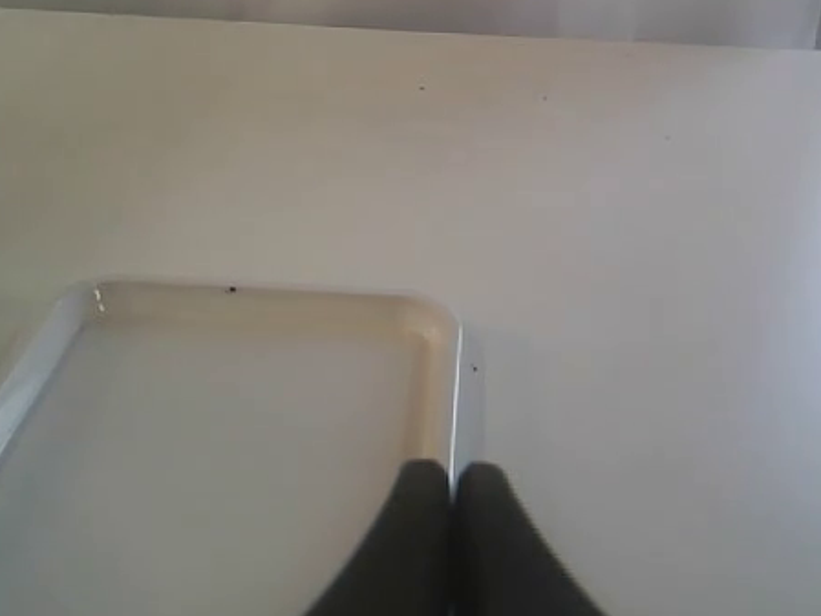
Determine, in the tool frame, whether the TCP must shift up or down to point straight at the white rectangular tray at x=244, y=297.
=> Down.
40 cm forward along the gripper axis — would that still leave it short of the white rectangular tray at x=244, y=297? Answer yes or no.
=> No.
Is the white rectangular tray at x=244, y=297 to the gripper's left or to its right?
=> left
